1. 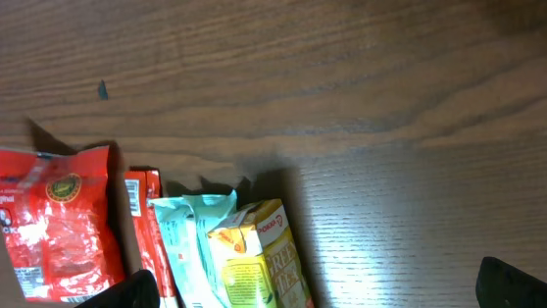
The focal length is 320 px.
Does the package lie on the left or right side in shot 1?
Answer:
left
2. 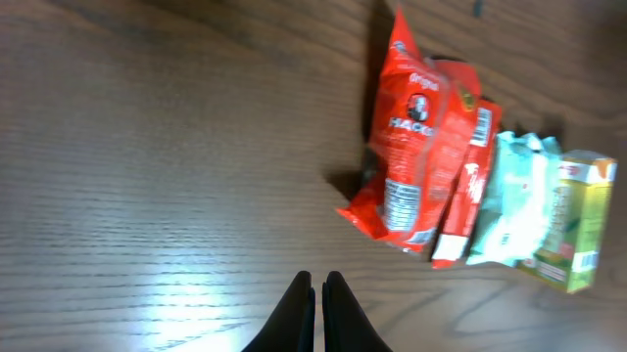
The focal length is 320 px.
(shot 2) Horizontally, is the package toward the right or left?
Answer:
right
